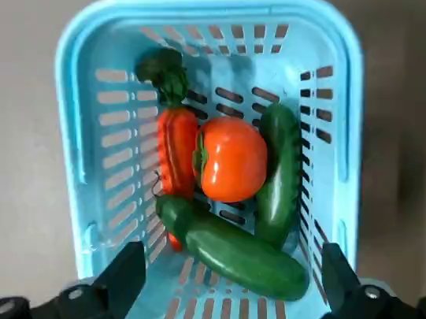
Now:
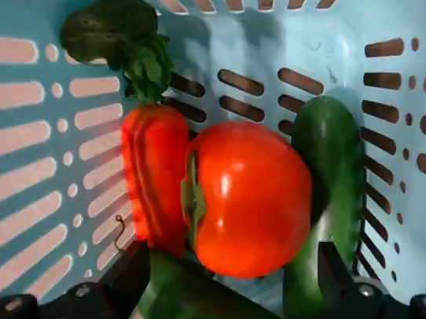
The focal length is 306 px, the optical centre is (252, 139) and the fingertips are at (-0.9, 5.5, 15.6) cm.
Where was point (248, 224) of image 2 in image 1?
[231, 170]
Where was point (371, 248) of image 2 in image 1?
[305, 192]
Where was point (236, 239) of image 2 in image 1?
[224, 179]
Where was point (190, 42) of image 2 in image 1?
[199, 71]
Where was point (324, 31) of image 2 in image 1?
[278, 65]
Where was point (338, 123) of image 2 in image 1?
[285, 118]
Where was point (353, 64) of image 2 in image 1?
[295, 85]
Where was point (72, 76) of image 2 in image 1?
[138, 89]
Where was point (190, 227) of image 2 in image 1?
[197, 177]
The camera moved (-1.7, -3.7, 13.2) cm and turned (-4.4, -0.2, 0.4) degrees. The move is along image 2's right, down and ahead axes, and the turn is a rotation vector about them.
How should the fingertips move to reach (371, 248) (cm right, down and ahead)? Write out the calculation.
Same point in image 1: (305, 192)
Lens distortion: small
Without the rotation = (305, 192) rotated by (4.4, 0.2, -0.4) degrees = (306, 168)
Parallax in y = 168 − 248 = -80 px
Pixels from centre = 168 − 139 = 29 px
Depth = (focal length × move down − pixels from centre × move ahead) / parallax = (306 × (-3.7) − 29 × 13.2) / (-80) = (-1132.2 − 382.8) / (-80) = -1515 / (-80) = 18.9 cm
Right of the camera = (x − centre x) × depth / focal length = (371 − 252) × 18.9 / 306 = 7.3 cm
Down from the camera = (y − centre y) × depth / focal length = (248 − 139) × 18.9 / 306 = 6.7 cm
From the fingertips = (right, down, depth) − fingertips = (7.3, 6.7, 18.9) − (-0.9, 5.5, 15.6) = (8.2, 1.2, 3.3) cm
Between the fingers? no
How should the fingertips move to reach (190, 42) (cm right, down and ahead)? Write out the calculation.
Same point in image 1: (199, 71)
Lens distortion: small
Without the rotation = (199, 71) rotated by (4.4, 0.2, -0.4) degrees = (198, 46)
Parallax in x = 198 − 190 = 8 px, too small to triangulate
Depth ≈ 20.6 cm
Right of the camera = (x − centre x) × depth / focal length = (190 − 252) × 20.6 / 306 = -4.2 cm
Down from the camera = (y − centre y) × depth / focal length = (42 − 139) × 20.6 / 306 = -6.5 cm
From the fingertips = (right, down, depth) − fingertips = (-4.2, -6.5, 20.6) − (-0.9, 5.5, 15.6) = (-3.3, -12.0, 5.0) cm
Between the fingers? no
